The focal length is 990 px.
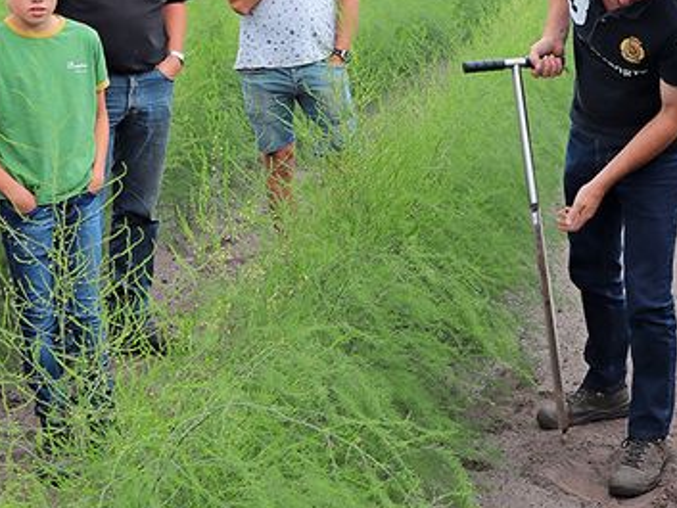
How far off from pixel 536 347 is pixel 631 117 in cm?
153

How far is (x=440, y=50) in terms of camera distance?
33.6 feet

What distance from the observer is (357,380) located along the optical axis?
9.13 feet

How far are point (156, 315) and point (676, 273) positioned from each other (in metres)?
3.50

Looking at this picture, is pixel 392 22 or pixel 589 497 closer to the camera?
pixel 589 497

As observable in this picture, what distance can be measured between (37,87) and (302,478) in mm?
1594

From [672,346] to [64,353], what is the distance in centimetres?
183

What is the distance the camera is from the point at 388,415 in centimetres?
285

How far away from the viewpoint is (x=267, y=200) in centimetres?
418

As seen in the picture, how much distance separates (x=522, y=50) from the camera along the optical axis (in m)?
6.65

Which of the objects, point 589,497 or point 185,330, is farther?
point 589,497

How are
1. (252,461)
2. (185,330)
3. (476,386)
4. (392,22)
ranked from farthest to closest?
(392,22), (476,386), (185,330), (252,461)

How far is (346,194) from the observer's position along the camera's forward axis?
12.0 feet

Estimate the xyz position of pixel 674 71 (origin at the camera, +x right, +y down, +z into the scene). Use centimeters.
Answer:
(98, -53, 278)

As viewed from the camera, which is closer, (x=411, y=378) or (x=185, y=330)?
(x=185, y=330)

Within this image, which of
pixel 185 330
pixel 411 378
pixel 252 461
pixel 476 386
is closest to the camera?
pixel 252 461

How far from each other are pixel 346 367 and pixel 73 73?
4.60ft

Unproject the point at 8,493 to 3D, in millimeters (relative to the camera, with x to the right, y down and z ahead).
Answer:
(-629, 462, 2065)

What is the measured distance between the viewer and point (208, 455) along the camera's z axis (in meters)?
2.19

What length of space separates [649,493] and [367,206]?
1.40 m

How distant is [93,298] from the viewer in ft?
9.64

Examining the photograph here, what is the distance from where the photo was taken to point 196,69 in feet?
22.9

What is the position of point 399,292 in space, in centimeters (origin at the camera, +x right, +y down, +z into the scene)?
(21, 13, 330)
